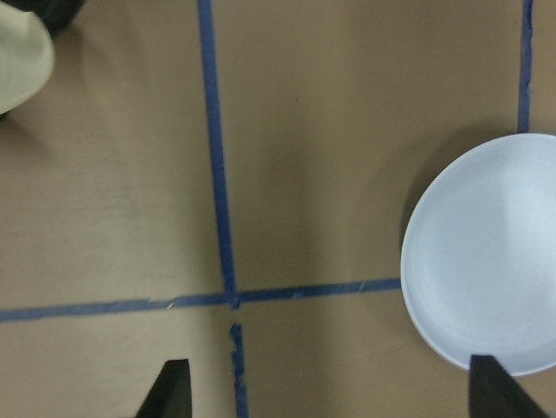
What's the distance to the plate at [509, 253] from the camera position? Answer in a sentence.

Measured from the camera, the plate at [509, 253] is 0.391 m away.

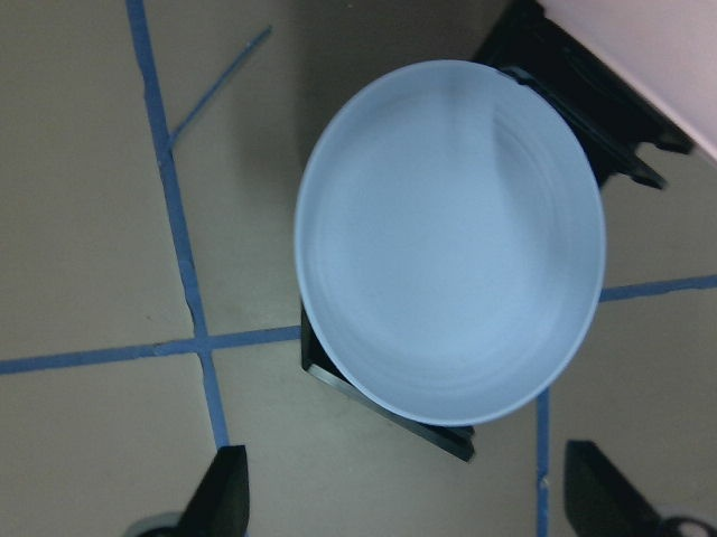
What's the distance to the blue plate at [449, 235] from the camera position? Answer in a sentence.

Measured from the camera, the blue plate at [449, 235] is 0.326 m away.

